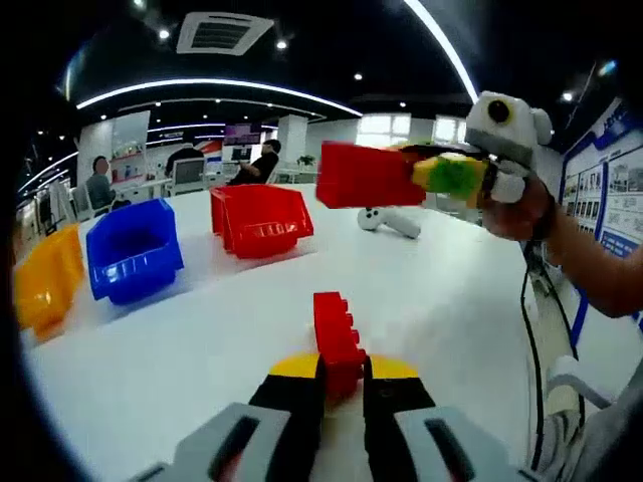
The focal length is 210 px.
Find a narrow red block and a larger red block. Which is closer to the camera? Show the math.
Narrow red block: at (336, 336), depth ≈ 11.3 cm
Larger red block: at (367, 176), depth ≈ 9.1 cm
Depths: 9.1 < 11.3
Closer to the camera: larger red block
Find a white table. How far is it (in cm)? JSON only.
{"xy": [201, 331], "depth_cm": 13.6}
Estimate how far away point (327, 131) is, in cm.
526.7
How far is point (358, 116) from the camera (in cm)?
465.8
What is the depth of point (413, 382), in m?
0.073
